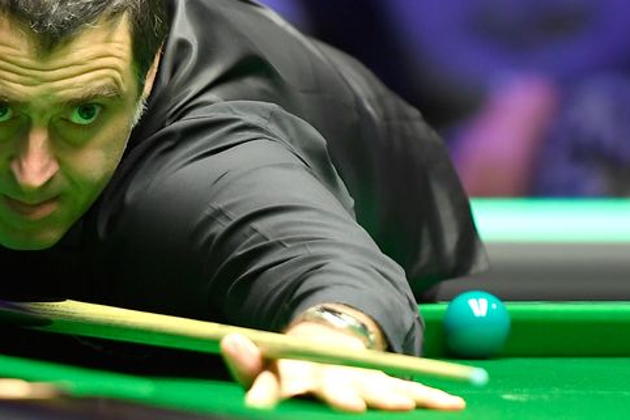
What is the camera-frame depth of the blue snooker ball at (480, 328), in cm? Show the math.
Edge pixels: (442, 324), (511, 324)
Physical size parallel to the image plane ≈ 10.3 cm
Apparent size = 511 - 442 = 69 px
Focal length ≈ 3610 px
Distance = focal length · physical size / apparent size = 3610 · 10.3 / 69 = 538.9 cm
